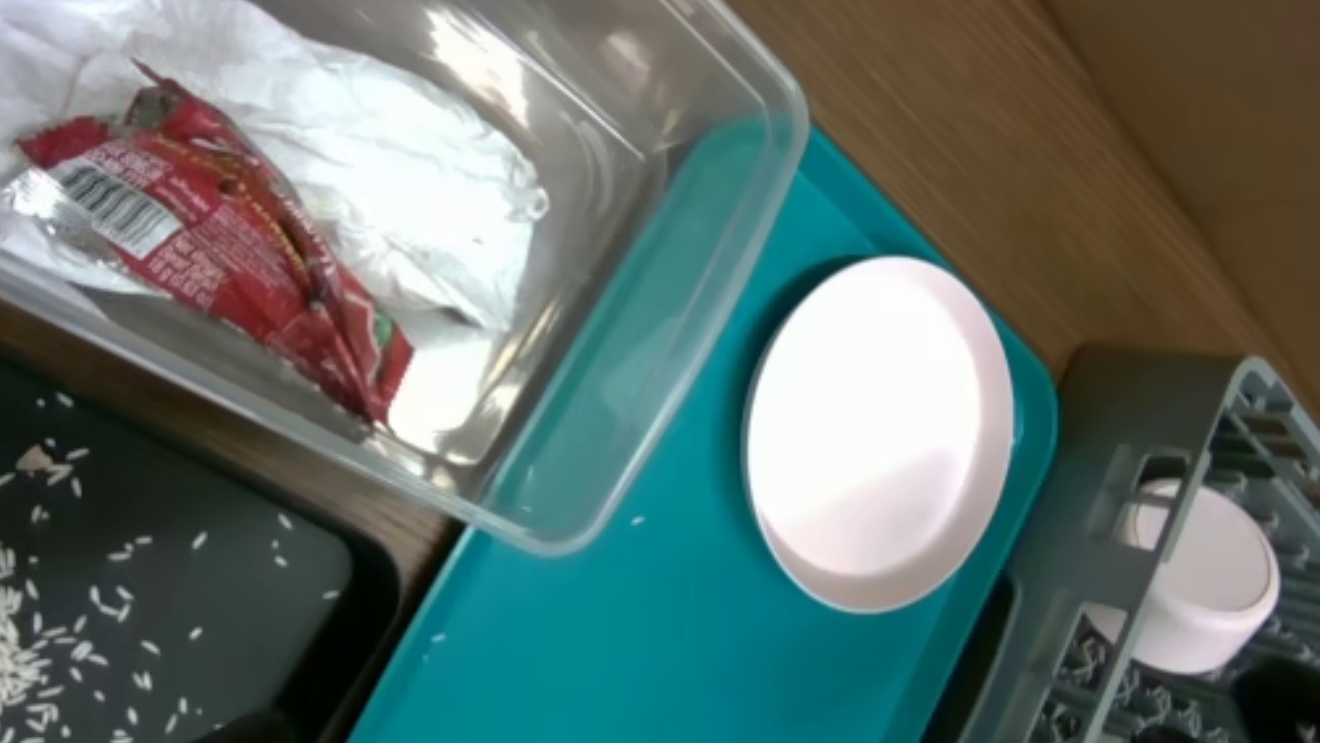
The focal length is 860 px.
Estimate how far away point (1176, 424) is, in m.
0.485
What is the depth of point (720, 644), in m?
0.430
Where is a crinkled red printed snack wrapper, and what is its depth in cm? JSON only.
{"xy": [148, 187], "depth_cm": 24.0}
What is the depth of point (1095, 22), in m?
0.496
